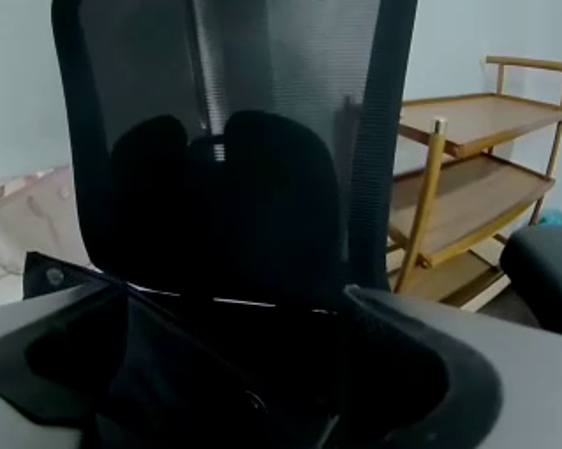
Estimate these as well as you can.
dist point (386, 171) to point (286, 180)? (Unit: inches) No need to be exact. Leave out the unit.
4
Tell me how far it is between point (316, 162) and point (125, 23). (Unit: inches) No need to be exact. Leave out the unit.
13
Give me the direct distance from point (34, 268) to point (20, 263). (Unit: inches) No need to be exact. Leave out the unit.
19
